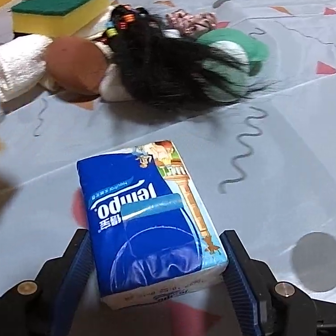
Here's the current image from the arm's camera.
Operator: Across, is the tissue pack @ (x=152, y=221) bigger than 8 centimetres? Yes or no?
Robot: no
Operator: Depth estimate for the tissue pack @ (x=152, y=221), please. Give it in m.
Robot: 0.108
